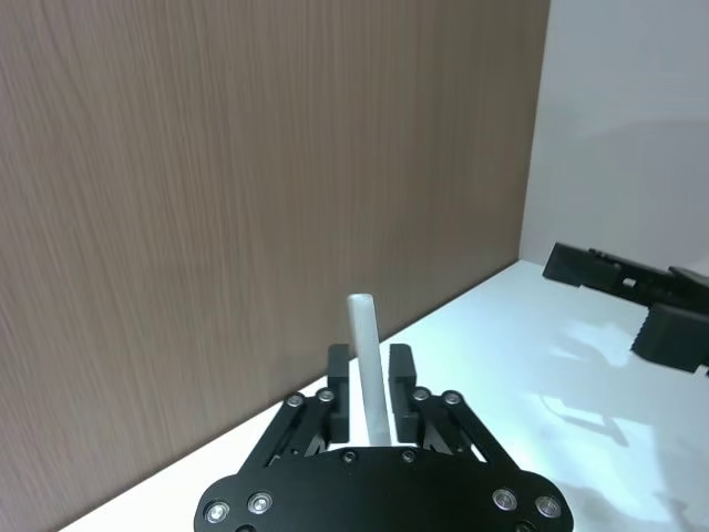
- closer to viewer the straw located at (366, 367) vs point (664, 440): straw located at (366, 367)
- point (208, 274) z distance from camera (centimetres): 37
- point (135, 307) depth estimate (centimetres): 33
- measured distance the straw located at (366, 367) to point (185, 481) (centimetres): 30
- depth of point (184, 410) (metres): 0.39
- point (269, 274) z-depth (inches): 16
